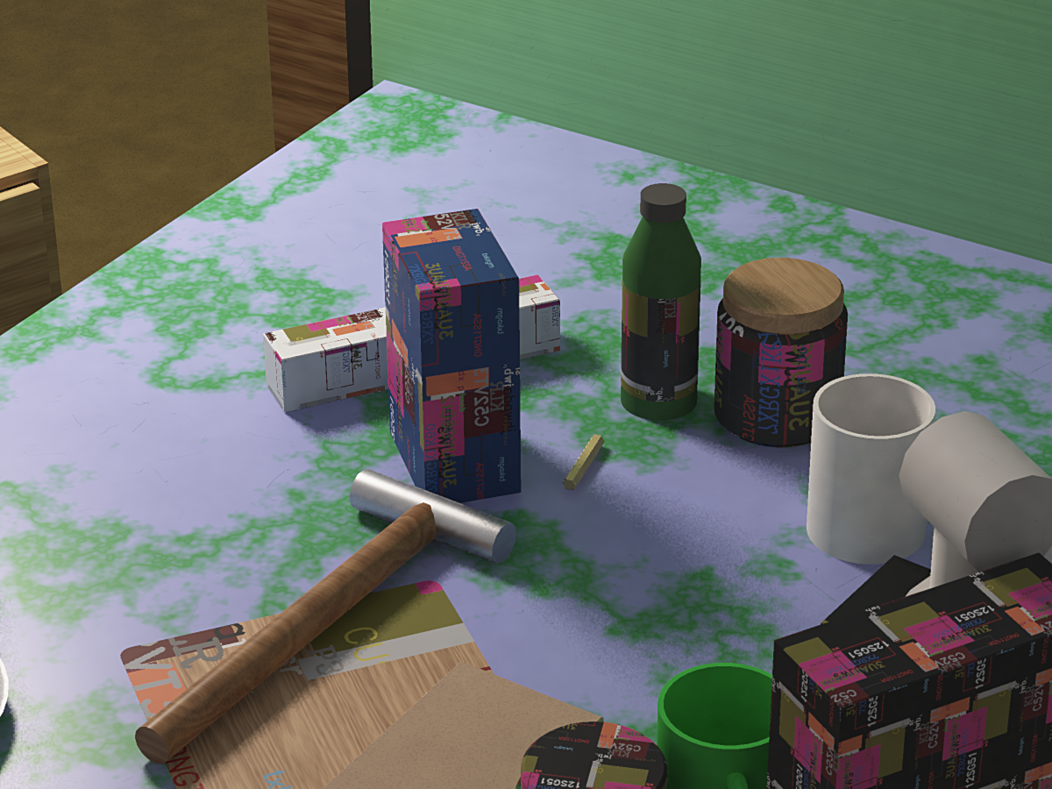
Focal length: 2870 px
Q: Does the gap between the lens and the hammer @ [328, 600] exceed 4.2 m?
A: no
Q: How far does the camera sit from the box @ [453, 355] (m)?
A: Its depth is about 1.79 m.
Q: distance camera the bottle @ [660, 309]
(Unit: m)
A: It's roughly 1.88 m from the lens.
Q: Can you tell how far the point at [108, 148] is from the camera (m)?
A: About 4.09 m.
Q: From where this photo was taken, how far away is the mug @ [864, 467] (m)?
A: It's about 1.75 m away.
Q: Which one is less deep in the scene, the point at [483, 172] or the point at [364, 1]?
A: The point at [483, 172] is nearer the lens.
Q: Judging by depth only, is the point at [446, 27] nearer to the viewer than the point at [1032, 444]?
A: no
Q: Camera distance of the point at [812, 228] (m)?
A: It's 2.15 m away.
